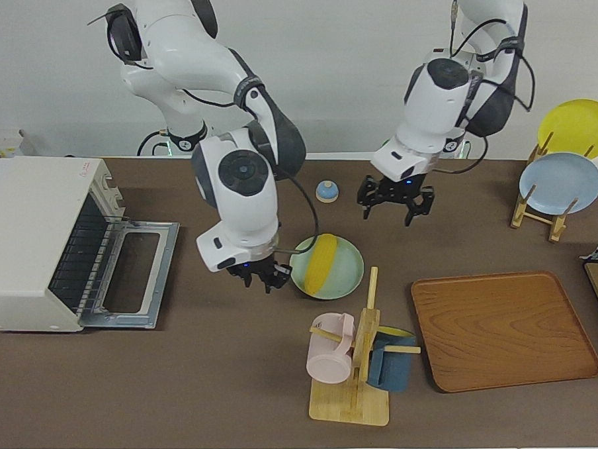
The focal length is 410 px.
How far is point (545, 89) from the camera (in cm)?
180.9
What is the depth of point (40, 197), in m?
0.874
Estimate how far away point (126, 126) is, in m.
1.861
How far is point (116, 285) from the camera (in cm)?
97.0
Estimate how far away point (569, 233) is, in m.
1.091
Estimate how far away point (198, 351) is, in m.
0.893
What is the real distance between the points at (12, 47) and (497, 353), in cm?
195.1
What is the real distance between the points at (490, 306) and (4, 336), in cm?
110.1
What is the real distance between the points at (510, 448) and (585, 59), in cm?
163.8
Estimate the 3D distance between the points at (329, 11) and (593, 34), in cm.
105.4
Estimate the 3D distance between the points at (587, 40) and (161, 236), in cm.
176.9
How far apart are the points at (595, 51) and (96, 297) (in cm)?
201.2
